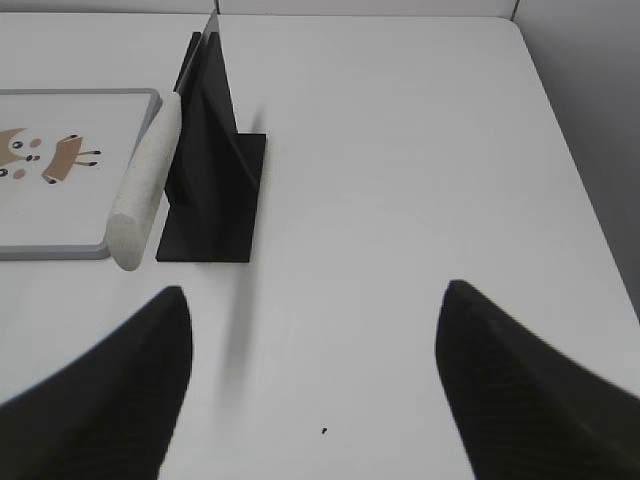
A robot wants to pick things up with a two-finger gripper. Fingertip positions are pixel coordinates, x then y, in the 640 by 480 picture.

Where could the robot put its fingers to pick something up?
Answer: [[125, 152], [205, 209]]

